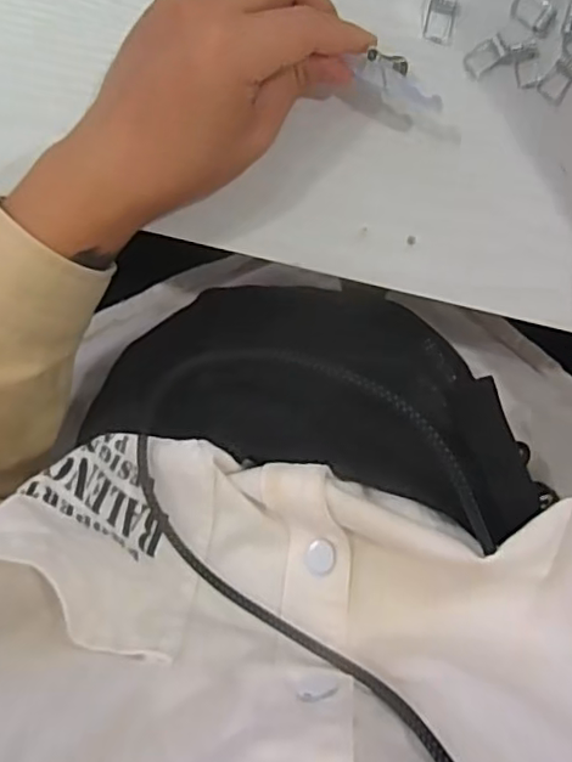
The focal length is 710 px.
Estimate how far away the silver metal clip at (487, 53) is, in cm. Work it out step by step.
Edges: (465, 70), (506, 43)
True size ≈ 2.6 cm
Size in pixels = sqrt((506 - 465)^2 + (70 - 43)^2) = 49 px
Distance = focal length * true size / size in pixels = 710 * 2.6 / 49 = 37.7 cm
